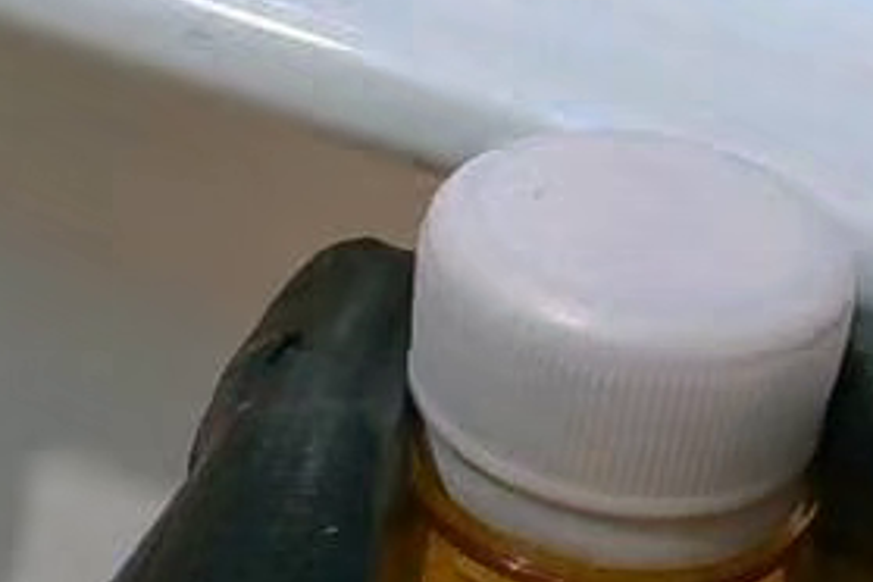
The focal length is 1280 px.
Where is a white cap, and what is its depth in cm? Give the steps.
Pixel: (633, 298)
Endpoints: (415, 329), (832, 369)
Apparent size = √((832 − 415)² + (369 − 329)²) = 419 px
Real size ≈ 2.5 cm
Depth = focal length × real size / apparent size = 1280 × 2.5 / 419 = 7.6 cm
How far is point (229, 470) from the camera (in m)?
0.07
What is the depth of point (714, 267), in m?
0.08
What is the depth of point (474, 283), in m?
0.07
